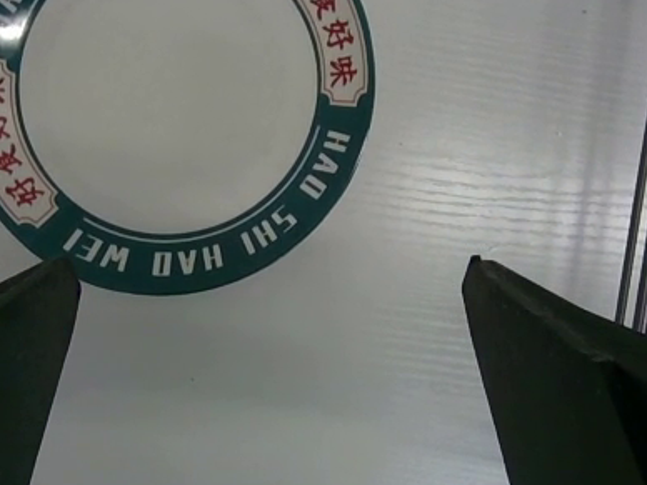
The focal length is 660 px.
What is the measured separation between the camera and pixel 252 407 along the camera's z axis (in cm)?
29.3

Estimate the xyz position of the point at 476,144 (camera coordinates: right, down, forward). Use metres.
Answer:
(0.066, -0.043, 0.286)

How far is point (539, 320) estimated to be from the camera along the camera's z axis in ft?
0.347

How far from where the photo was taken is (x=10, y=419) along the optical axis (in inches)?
4.51

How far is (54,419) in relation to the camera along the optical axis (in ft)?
0.958

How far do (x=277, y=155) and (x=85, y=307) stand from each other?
10.9 cm

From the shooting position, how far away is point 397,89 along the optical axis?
28.3 cm

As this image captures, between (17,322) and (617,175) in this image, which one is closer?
(17,322)

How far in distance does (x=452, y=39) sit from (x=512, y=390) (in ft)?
0.656

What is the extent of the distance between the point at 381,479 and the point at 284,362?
6.7 centimetres

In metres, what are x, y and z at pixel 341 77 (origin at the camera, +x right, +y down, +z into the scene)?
(0.008, -0.072, 0.281)

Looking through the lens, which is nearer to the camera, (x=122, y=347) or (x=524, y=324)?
(x=524, y=324)

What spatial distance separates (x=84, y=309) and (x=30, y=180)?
0.061 meters

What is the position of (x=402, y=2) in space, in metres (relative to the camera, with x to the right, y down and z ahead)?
(0.035, -0.105, 0.280)

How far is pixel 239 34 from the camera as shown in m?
0.280

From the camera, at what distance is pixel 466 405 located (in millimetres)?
296

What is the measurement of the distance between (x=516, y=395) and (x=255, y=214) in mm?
182

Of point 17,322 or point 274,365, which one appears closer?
point 17,322

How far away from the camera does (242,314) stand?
29.0cm

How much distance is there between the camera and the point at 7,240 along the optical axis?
28.5cm

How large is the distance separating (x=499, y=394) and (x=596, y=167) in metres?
0.191
